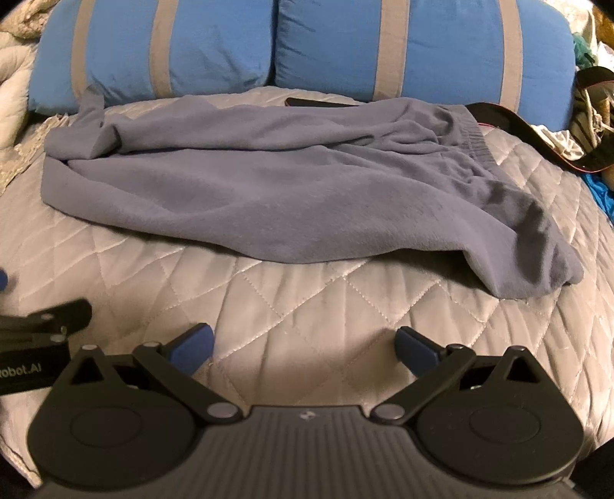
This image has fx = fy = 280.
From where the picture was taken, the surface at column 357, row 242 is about 0.170 metres away.
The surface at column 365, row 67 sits 0.365 metres from the camera.
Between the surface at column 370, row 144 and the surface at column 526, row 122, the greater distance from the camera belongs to the surface at column 526, row 122.
